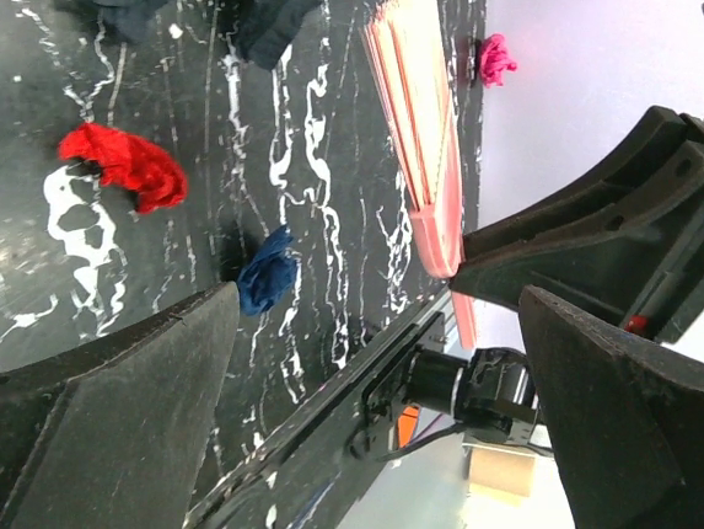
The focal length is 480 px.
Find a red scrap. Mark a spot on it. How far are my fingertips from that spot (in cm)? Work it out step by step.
Where the fingertips would meet: pixel (378, 296), depth ≈ 14.9 cm
Red scrap: pixel (135, 165), depth ≈ 20.2 cm
Ahead = object depth - fingertip depth = 20.2 - 14.9 = 5.3 cm
Right of the fingertips ≈ -10.3 cm
Down from the fingertips ≈ -4.9 cm
Distance = √(ahead² + right² + down²) = √(5.3² + (-10.3)² + (-4.9)²) = 12.6 cm
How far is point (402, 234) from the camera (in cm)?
48.4
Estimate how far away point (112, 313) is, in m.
0.214
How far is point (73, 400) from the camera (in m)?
0.070
